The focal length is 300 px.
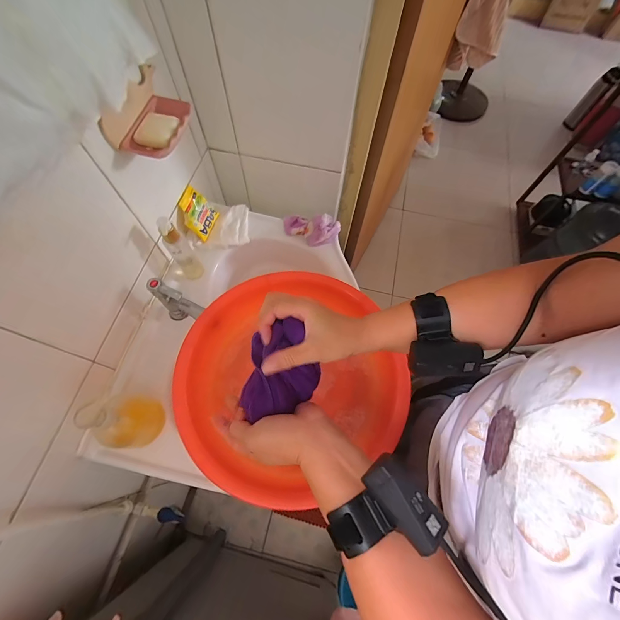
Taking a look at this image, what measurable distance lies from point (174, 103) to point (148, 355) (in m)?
0.47

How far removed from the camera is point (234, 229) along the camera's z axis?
2.316ft

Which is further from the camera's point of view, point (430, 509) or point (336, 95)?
point (336, 95)

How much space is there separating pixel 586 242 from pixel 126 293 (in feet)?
4.92

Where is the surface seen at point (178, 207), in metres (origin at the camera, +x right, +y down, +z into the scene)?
(-0.284, -0.222, 0.644)

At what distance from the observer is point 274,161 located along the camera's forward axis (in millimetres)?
707

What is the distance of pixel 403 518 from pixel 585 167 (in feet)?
5.68

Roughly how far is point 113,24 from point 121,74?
0.173 ft

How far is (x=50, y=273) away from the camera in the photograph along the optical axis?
0.42 m

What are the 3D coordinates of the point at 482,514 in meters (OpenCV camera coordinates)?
(0.132, 0.156, 0.227)

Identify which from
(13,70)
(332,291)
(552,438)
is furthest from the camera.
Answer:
(332,291)

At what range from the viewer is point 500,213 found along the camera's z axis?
1606 millimetres

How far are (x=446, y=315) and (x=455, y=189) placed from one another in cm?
168.2

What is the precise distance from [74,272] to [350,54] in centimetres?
57.0

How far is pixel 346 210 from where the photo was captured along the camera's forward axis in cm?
85.6

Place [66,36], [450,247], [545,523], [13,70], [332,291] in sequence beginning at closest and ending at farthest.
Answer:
[545,523] < [13,70] < [66,36] < [332,291] < [450,247]

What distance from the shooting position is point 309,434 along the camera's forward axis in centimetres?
28.9

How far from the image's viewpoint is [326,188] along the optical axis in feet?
2.48

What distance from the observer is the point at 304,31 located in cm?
49.4

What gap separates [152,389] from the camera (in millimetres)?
606

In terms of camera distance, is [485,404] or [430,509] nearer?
[430,509]

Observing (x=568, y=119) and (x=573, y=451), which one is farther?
(x=568, y=119)

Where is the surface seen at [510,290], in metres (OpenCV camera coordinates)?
(0.205, -0.020, 0.304)
